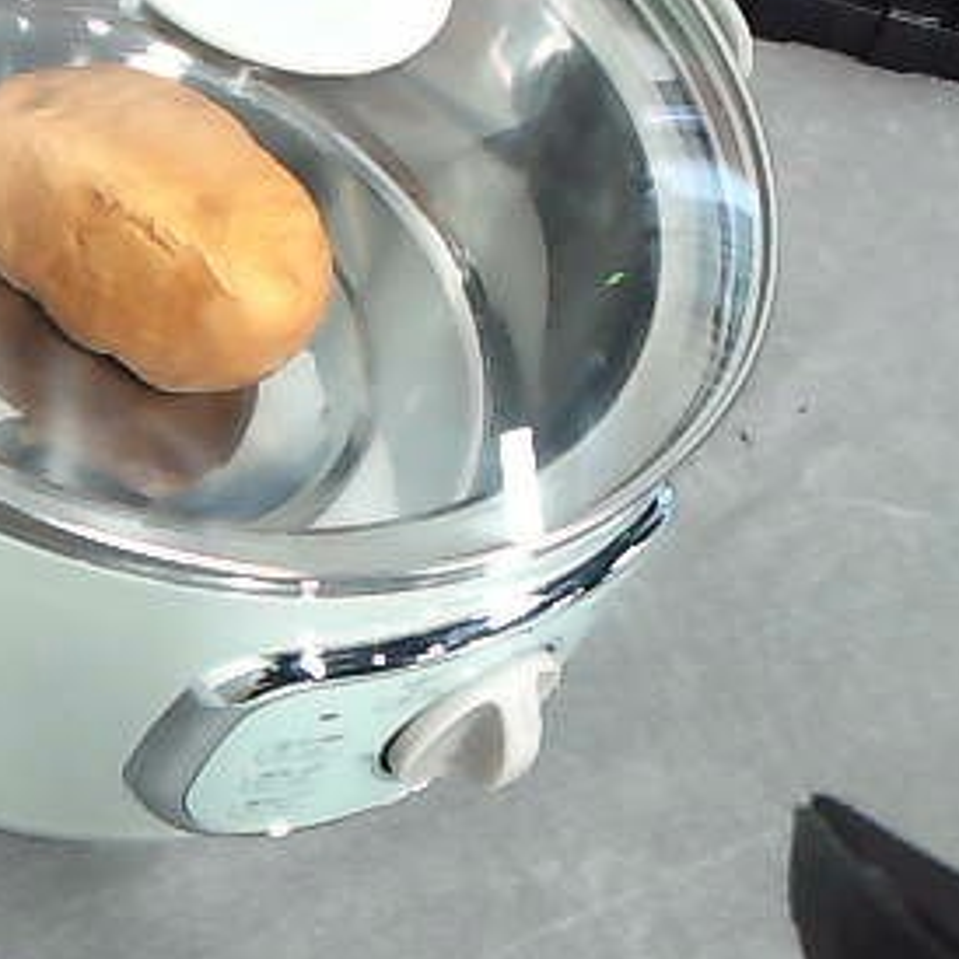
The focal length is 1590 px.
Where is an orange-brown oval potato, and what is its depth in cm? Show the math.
Position in the image: (113, 190)
Edge pixels: (53, 321), (232, 120)
Size in the image = √((232 - 53)² + (321 - 120)²) = 269 px
Physical size ≈ 6.2 cm
Distance from the camera = focal length × physical size / size in the image = 1590 × 6.2 / 269 = 36.6 cm
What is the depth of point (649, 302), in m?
0.339
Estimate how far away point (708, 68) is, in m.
0.363
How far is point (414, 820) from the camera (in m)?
0.397
